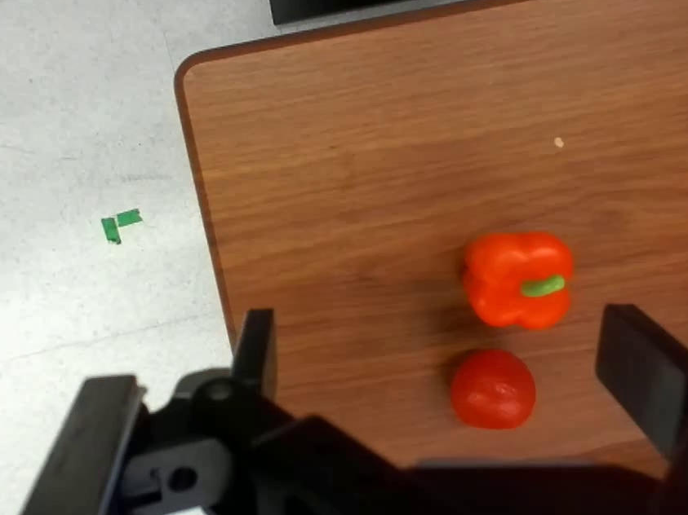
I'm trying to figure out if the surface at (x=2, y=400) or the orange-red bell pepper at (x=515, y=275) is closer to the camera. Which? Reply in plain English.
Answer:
The orange-red bell pepper at (x=515, y=275), I think.
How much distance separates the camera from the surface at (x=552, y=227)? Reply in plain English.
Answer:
32.3cm from the camera.
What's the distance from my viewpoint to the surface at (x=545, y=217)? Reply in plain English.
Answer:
I'd say 32.2cm.
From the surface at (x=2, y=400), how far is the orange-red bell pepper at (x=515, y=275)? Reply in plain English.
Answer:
Best guess: 110.7cm.
